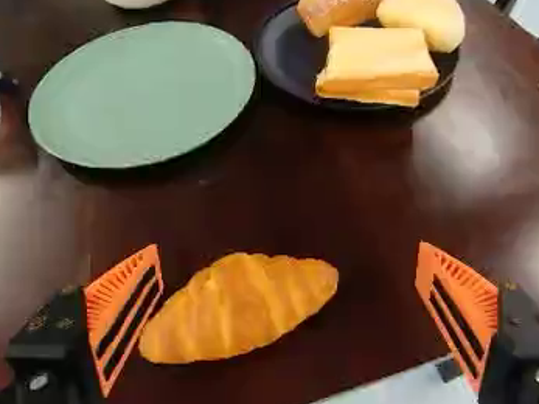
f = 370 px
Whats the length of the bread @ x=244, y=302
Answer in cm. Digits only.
13.2

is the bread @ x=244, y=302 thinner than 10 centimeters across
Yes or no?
yes

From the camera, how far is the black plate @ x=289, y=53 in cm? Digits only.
48.2

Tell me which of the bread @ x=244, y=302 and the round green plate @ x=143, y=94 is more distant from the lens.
round green plate

